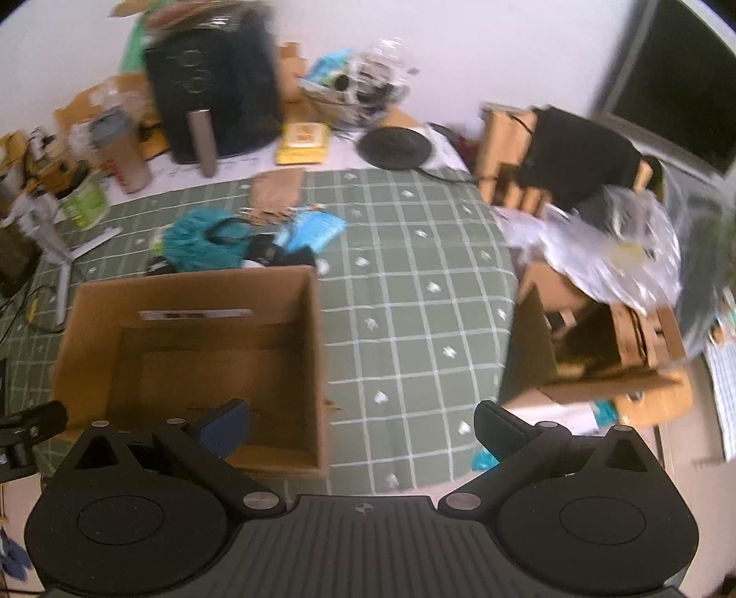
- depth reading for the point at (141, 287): 11.2 inches
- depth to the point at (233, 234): 15.8 inches
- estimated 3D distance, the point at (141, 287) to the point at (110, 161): 16.0 inches
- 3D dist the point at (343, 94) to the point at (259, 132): 7.1 inches
